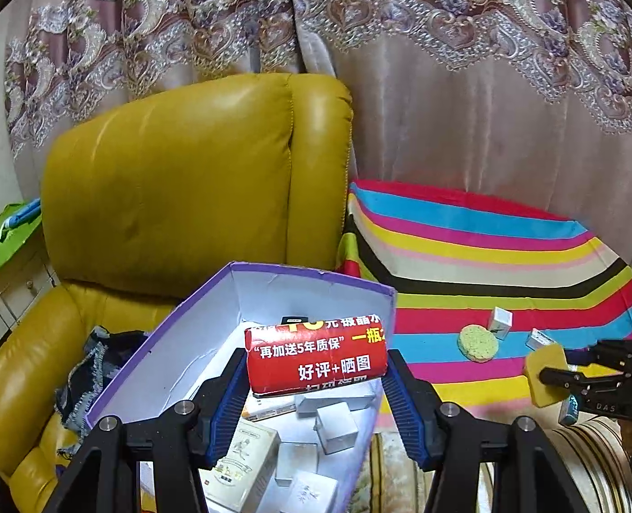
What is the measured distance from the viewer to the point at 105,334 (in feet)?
1.244

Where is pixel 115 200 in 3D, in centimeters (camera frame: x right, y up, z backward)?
(-32.6, 10.0, -36.3)

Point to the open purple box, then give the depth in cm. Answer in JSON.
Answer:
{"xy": [240, 281], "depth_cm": 39.5}

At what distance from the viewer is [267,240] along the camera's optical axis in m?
0.402

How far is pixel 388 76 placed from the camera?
0.497m

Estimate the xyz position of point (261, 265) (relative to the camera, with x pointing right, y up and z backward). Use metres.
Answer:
(-0.075, -0.012, -0.377)

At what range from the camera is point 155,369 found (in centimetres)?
26.0

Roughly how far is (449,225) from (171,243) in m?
0.635

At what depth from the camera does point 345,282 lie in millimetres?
353

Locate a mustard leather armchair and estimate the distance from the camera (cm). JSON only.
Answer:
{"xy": [177, 173], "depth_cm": 34.8}

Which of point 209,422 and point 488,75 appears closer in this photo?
point 209,422

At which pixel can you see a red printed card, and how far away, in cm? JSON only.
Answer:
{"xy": [317, 357], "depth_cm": 9.7}

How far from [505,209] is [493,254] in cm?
15.1

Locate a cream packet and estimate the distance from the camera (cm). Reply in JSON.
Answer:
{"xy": [242, 470], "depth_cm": 18.7}

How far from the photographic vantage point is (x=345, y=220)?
0.449 m

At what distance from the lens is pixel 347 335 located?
0.336 ft

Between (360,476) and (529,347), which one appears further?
(529,347)

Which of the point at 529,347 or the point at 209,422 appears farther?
the point at 529,347

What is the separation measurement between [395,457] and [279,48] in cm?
73.1

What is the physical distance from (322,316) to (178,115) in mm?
369

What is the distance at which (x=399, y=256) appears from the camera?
0.601m

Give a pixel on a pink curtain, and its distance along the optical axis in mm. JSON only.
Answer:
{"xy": [478, 119], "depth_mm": 519}
